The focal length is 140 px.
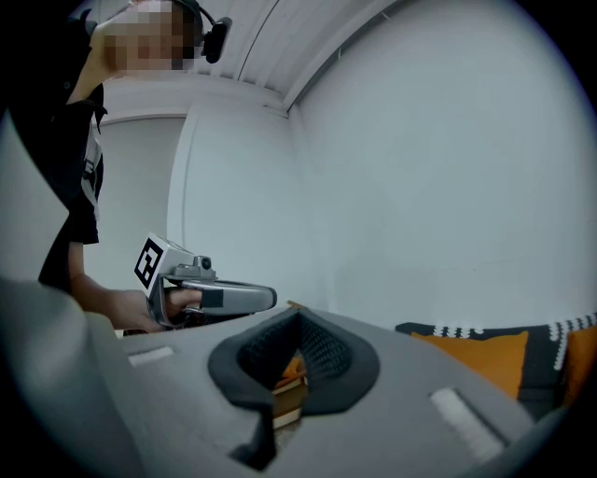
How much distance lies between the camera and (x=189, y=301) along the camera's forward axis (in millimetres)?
122

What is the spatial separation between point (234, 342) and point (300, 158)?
150.2cm

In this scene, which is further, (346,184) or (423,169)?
(346,184)

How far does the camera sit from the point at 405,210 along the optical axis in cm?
61.1

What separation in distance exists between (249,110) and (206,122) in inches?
23.47

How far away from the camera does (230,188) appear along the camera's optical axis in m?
1.137

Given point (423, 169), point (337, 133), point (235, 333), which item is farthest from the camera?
point (337, 133)

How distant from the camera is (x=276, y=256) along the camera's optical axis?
118.7 centimetres

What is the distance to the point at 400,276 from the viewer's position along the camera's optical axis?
628 mm

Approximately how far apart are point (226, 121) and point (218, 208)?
1.116 metres

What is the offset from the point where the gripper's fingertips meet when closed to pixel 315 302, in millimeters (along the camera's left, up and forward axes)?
(-156, -532, 1067)

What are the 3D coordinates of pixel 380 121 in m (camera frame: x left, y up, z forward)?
(-0.499, 0.707, 0.653)

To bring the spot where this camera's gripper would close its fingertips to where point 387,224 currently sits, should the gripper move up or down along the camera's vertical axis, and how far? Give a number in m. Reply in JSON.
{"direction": "up", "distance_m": 0.120}

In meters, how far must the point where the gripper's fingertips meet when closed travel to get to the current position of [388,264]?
0.771

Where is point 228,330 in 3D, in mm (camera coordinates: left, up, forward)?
(39, -52, 65)

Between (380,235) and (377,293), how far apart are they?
1.112ft

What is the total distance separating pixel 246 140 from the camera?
130.6cm

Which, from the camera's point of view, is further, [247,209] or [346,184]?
[247,209]

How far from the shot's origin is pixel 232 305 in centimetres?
12.4

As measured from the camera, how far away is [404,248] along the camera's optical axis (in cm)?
62.0

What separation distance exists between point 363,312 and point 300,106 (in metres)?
2.122

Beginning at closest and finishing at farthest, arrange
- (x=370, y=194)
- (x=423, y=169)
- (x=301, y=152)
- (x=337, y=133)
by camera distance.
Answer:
(x=423, y=169) < (x=370, y=194) < (x=337, y=133) < (x=301, y=152)

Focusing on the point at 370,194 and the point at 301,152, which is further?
the point at 301,152

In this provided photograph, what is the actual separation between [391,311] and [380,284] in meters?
0.167

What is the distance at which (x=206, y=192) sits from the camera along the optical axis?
103.3cm

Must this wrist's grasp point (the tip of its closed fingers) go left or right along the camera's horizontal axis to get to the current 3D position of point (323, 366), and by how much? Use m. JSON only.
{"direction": "right", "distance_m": 0.022}

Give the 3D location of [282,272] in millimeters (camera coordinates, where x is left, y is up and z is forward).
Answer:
(142, -302, 1177)
